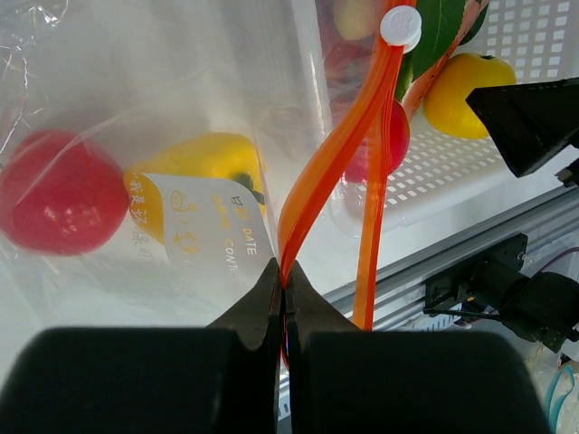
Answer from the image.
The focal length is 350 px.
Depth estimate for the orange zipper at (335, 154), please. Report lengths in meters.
Somewhere near 0.126 m.
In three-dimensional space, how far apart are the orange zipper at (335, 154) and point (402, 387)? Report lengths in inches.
4.0 in
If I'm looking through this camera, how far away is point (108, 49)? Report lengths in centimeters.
Estimated at 24.5 cm.
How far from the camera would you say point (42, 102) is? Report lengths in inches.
The depth is 9.5 in.
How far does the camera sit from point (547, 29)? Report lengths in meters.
Maybe 0.302 m.
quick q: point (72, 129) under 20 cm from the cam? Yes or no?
No
